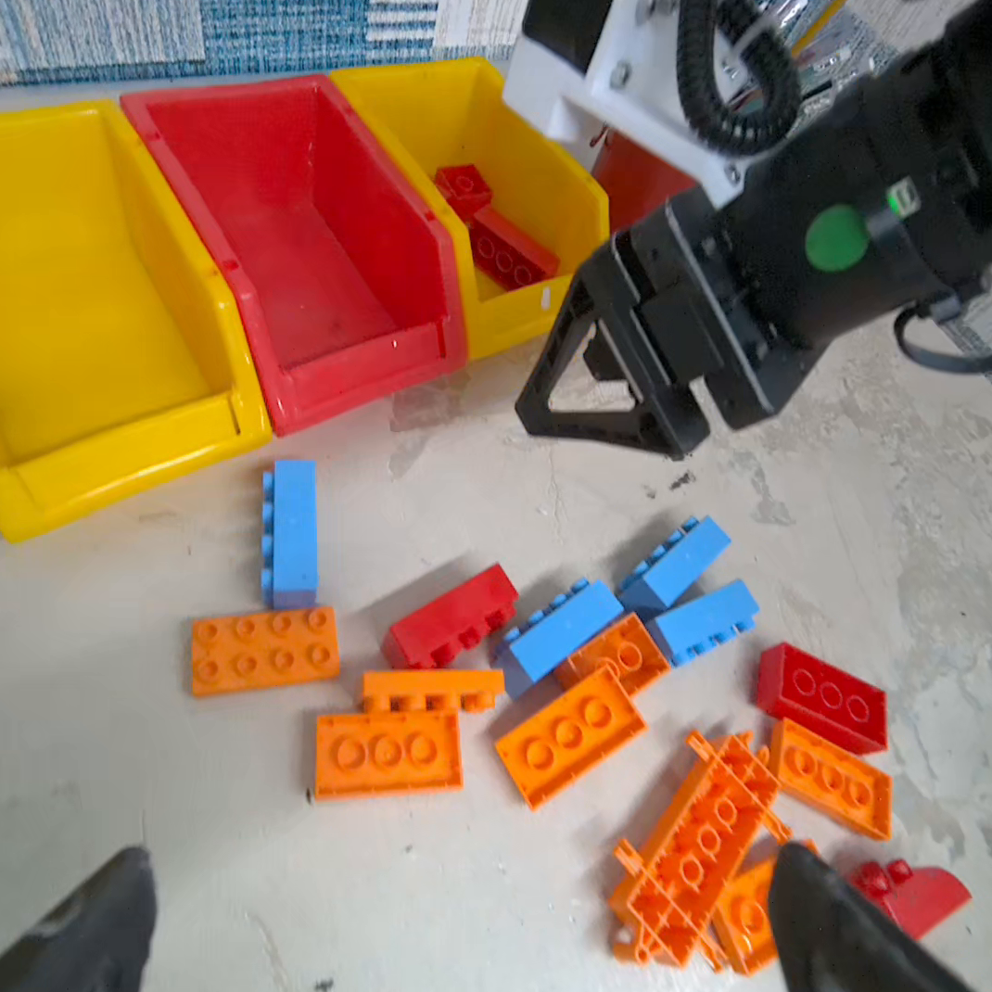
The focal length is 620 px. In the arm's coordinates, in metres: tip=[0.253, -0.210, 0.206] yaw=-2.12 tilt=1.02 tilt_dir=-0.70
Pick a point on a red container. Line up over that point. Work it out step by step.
Red container: at (324, 239)
Spot straight below the gripper: (340, 900)
Gap right in the picture: about -0.045 m
Gap up in the picture: about 0.358 m
Picture right, in the arm's axes = (cos(yaw), sin(yaw)) = (cos(-2.12), sin(-2.12)) = (-0.522, -0.853)
Picture up, in the arm's axes = (-sin(yaw), cos(yaw)) = (0.853, -0.522)
Move = gap right * picture right + gap up * picture up = -0.045 * (-0.522, -0.853) + 0.358 * (0.853, -0.522) = (0.329, -0.148) m
Target = tip + move = (0.253, -0.210) + (0.329, -0.148) = (0.582, -0.358) m
Length of the move = sqrt(0.329^2 + (-0.148)^2) = 0.361 m
Already lined up (within 0.02 m)? 0.361 >= 0.02, so no
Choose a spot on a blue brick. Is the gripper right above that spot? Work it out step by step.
Blue brick: at (708, 621)
Spot straight below the gripper: (340, 900)
Gap right in the picture: about 0.176 m
Gap up in the picture: about 0.117 m
Picture right, in the arm's axes = (cos(yaw), sin(yaw)) = (cos(-2.12), sin(-2.12)) = (-0.522, -0.853)
Picture up, in the arm's axes = (-sin(yaw), cos(yaw)) = (0.853, -0.522)
Move = gap right * picture right + gap up * picture up = 0.176 * (-0.522, -0.853) + 0.117 * (0.853, -0.522) = (0.008, -0.211) m
Target = tip + move = (0.253, -0.210) + (0.008, -0.211) = (0.261, -0.421) m
Length of the move = sqrt(0.008^2 + (-0.211)^2) = 0.211 m
Lined up (within 0.02 m)? 0.211 >= 0.02, so no
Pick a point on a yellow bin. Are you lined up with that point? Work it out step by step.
Yellow bin: at (58, 305)
Spot straight below the gripper: (340, 900)
Gap right in the picture: about -0.180 m
Gap up in the picture: about 0.267 m
Picture right, in the arm's axes = (cos(yaw), sin(yaw)) = (cos(-2.12), sin(-2.12)) = (-0.522, -0.853)
Picture up, in the arm's axes = (-sin(yaw), cos(yaw)) = (0.853, -0.522)
Move = gap right * picture right + gap up * picture up = -0.180 * (-0.522, -0.853) + 0.267 * (0.853, -0.522) = (0.322, 0.014) m
Target = tip + move = (0.253, -0.210) + (0.322, 0.014) = (0.575, -0.196) m
Length of the move = sqrt(0.322^2 + 0.014^2) = 0.322 m
Lined up (within 0.02 m)? 0.322 >= 0.02, so no
